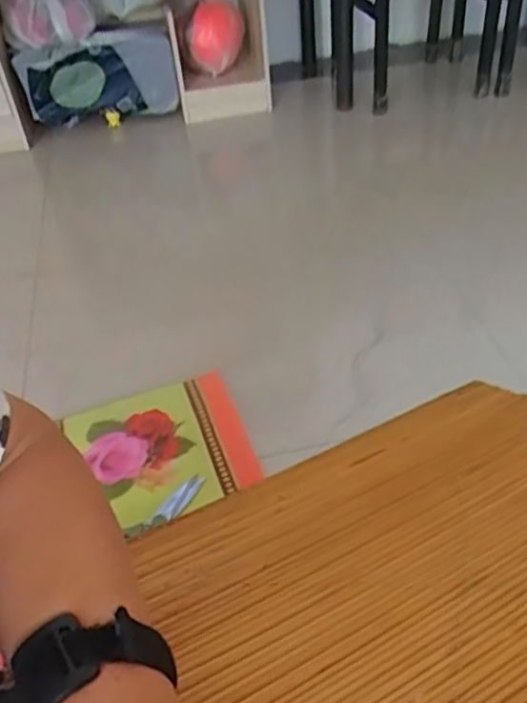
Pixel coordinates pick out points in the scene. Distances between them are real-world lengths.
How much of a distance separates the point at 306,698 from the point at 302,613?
0.062 meters

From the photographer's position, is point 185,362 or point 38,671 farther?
point 185,362

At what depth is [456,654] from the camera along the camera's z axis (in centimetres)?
33.7

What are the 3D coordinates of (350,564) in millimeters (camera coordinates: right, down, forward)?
(58, 141, 427)

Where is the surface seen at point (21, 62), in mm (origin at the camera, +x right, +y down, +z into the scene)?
(-625, -741, 1768)

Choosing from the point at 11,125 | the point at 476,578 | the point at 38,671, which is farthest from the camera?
the point at 11,125

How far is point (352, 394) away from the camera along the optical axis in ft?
7.542

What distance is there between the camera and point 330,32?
1949 millimetres

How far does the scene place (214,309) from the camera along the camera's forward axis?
224.5 centimetres

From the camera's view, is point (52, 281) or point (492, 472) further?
point (52, 281)

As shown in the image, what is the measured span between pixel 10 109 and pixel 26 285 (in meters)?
0.471

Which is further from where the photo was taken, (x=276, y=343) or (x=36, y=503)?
(x=276, y=343)

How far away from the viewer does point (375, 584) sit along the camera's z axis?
1.321 ft

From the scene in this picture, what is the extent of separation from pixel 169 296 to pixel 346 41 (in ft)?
3.056

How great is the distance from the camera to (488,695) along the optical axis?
309mm

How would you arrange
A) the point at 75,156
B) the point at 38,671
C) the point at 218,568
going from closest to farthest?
the point at 38,671 → the point at 218,568 → the point at 75,156

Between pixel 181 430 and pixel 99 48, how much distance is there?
117.4 cm

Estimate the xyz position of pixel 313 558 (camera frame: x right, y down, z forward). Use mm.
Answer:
(34, 142, 441)

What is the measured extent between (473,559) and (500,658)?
0.274 ft

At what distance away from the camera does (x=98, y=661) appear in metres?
0.277

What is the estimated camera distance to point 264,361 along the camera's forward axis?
7.842 ft

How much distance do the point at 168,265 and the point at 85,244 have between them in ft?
0.874

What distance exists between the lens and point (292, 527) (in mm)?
479
